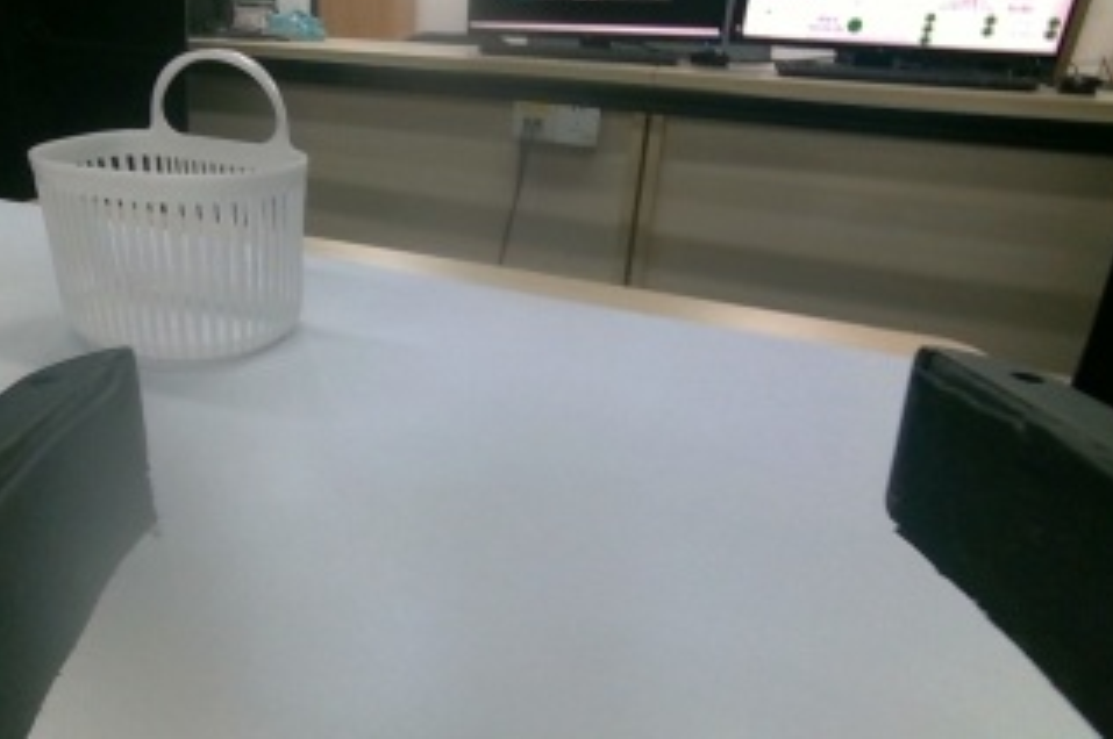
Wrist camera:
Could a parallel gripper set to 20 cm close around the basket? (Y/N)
Y
